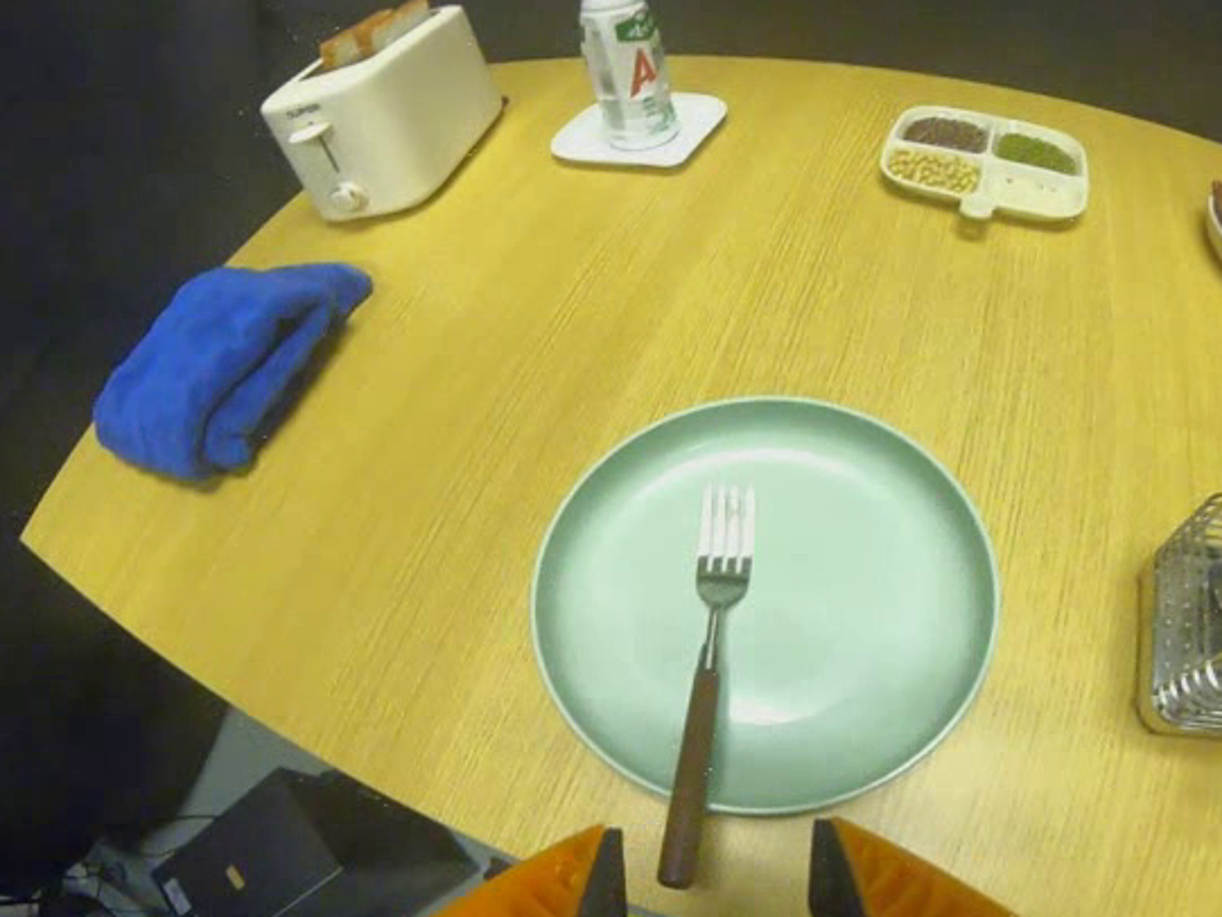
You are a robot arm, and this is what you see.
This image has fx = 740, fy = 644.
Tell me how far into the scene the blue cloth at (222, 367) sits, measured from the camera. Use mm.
389 mm

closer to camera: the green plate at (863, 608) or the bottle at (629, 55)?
The green plate

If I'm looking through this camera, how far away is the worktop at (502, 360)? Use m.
0.445 m

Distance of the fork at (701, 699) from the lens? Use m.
0.293 m

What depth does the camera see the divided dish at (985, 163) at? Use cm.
46.8 cm

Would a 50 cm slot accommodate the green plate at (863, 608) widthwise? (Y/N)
Y

